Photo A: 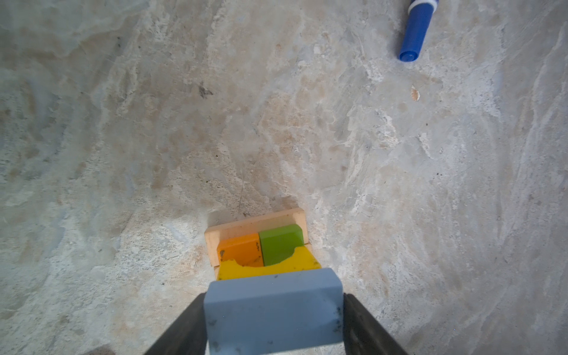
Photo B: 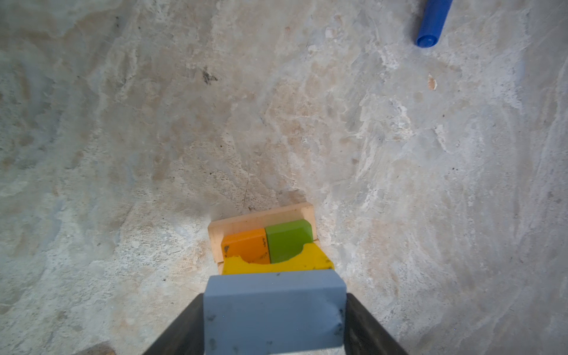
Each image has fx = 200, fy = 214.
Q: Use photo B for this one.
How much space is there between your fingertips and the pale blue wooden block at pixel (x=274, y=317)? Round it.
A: 1 cm
